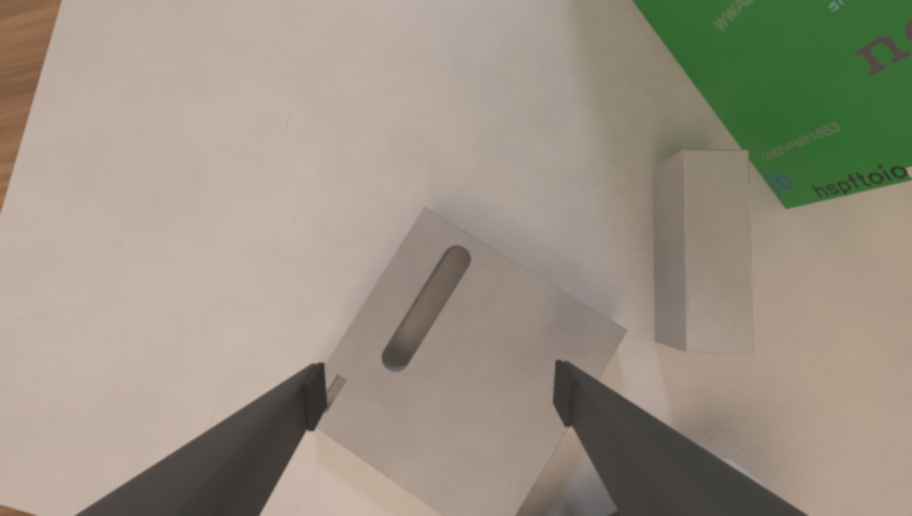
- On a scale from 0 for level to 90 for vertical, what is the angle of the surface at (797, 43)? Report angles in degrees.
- 90 deg
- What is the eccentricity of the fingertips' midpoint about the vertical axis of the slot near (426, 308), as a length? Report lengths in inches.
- 1.0 inches
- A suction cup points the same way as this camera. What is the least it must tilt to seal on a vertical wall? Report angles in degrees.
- 85 deg
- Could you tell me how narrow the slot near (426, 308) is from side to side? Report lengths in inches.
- 0.5 inches
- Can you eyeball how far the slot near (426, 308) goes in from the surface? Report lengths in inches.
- 0.6 inches
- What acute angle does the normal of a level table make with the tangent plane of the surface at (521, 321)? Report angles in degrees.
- 90 deg
